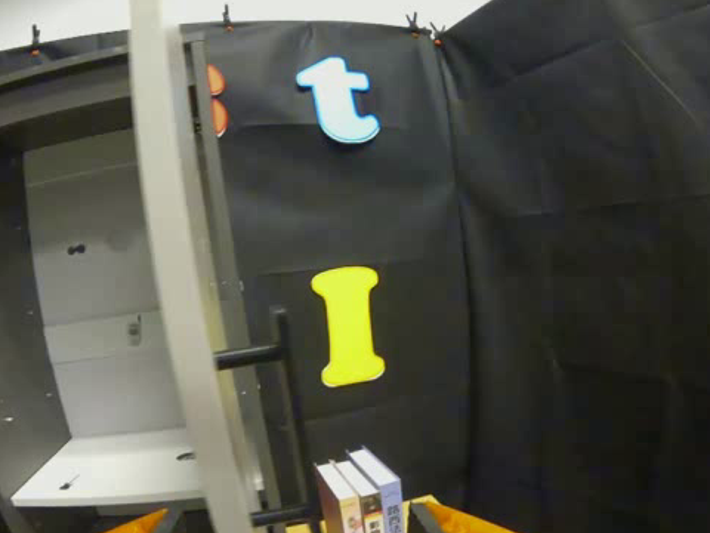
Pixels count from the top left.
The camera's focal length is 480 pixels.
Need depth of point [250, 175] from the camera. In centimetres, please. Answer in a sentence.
Measured from the camera, point [250, 175] is 100.8 cm away.

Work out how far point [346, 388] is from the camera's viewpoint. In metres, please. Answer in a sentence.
The depth of point [346, 388] is 1.022 m.

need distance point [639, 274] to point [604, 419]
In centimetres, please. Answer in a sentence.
distance from point [639, 274] to point [604, 419] is roughly 30.9 cm

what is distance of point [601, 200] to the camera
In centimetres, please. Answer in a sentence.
The depth of point [601, 200] is 77.5 cm.

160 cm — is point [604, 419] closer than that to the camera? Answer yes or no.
yes

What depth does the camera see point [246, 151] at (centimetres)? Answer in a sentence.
The estimated depth of point [246, 151] from the camera is 101.0 cm.

